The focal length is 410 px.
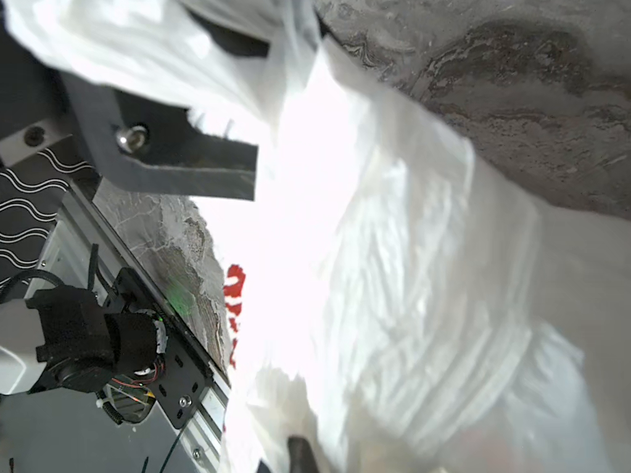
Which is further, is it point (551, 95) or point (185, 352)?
point (185, 352)

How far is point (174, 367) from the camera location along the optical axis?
1.498 feet

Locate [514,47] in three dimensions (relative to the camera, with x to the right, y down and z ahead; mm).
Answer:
(154, -138, 329)

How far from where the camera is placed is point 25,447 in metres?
0.593

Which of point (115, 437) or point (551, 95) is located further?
point (115, 437)

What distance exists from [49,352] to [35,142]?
31.5 cm

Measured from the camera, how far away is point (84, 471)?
52.0 cm

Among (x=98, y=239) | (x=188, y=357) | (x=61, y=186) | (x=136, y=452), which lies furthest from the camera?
(x=61, y=186)

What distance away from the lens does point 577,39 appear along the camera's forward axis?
1.013ft

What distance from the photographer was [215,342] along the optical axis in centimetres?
44.5

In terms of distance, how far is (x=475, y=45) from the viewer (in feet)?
1.128

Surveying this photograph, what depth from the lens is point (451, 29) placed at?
1.166ft

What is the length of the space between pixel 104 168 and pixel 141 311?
0.423m

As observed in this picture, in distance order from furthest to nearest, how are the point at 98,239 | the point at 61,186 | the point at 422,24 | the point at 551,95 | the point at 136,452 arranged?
1. the point at 61,186
2. the point at 98,239
3. the point at 136,452
4. the point at 422,24
5. the point at 551,95

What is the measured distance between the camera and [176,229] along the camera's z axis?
0.498m

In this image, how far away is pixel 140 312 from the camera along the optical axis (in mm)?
487

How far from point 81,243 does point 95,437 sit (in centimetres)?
25.1

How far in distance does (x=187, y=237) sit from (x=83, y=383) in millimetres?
178

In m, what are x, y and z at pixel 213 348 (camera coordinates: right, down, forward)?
(-0.113, 0.113, 0.447)

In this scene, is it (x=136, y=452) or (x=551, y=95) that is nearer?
(x=551, y=95)

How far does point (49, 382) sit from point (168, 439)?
0.488 feet

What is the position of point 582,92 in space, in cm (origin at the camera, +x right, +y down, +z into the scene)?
(18.8, -9.5, 30.3)

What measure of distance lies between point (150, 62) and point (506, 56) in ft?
1.102
